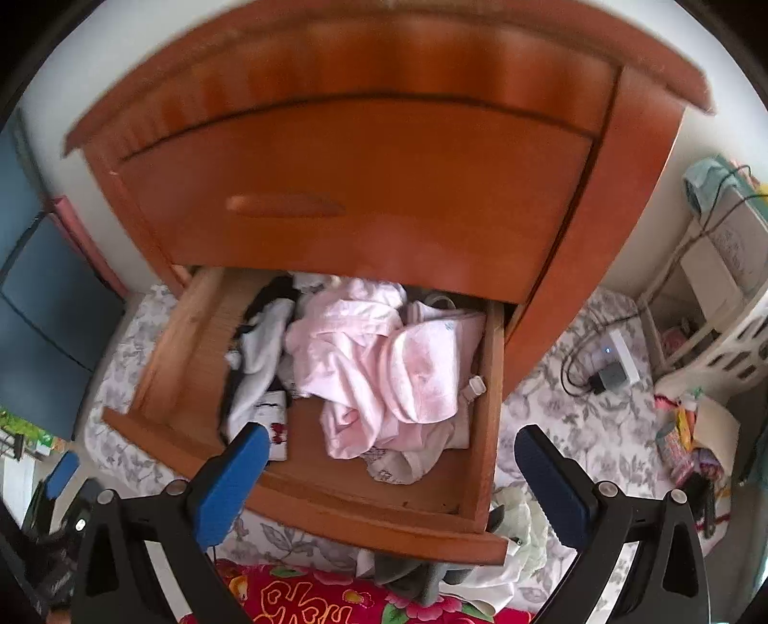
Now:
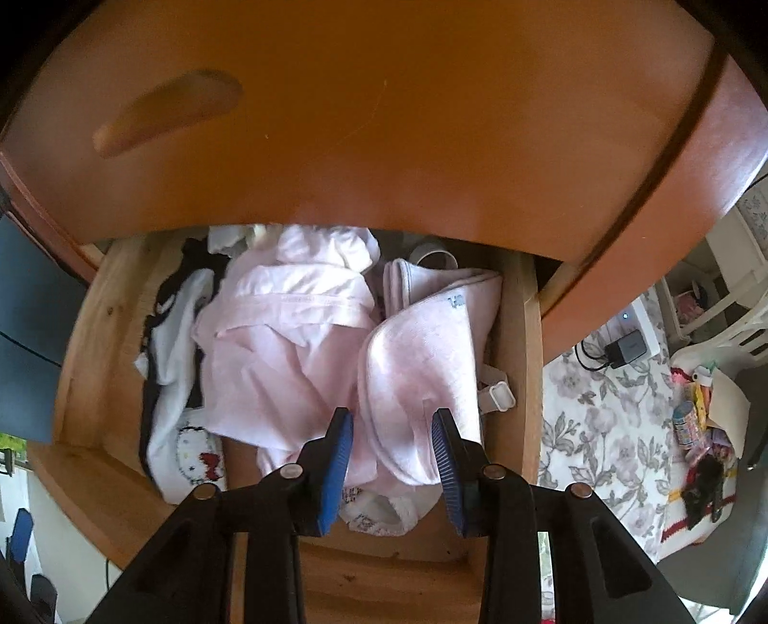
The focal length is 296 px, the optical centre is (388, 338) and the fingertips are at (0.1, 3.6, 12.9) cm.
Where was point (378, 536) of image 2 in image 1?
[394, 485]
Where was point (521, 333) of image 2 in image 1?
[491, 350]
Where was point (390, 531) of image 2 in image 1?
[403, 480]
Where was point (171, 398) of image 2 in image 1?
[256, 382]
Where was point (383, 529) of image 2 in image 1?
[398, 479]
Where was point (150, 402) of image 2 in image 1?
[233, 386]
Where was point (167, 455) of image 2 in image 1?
[244, 423]
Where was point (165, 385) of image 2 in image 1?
[251, 373]
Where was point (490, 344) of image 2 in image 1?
[477, 360]
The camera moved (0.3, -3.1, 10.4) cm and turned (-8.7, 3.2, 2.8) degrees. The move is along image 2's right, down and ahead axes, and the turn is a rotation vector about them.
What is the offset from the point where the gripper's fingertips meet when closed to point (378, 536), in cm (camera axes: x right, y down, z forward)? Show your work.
Match in image 1: (394, 485)
Lens distortion: too large to triangulate
Depth ≈ 16.2 cm
Right of the camera ≈ -0.6 cm
Down from the camera ≈ 13.0 cm
From the fingertips = (right, down, depth) - fingertips = (-0.6, 13.0, 16.2) - (0.1, 3.6, 12.9) = (-0.7, 9.4, 3.3) cm
Would closing now pinch that exact spot? no
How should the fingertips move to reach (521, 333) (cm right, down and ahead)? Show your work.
Match in image 1: (491, 350)
Lens distortion: too large to triangulate
Depth ≈ 15.1 cm
Right of the camera ≈ 7.3 cm
Down from the camera ≈ -0.3 cm
From the fingertips = (right, down, depth) - fingertips = (7.3, -0.3, 15.1) - (0.1, 3.6, 12.9) = (7.2, -3.9, 2.2) cm
Would closing now pinch that exact spot? no
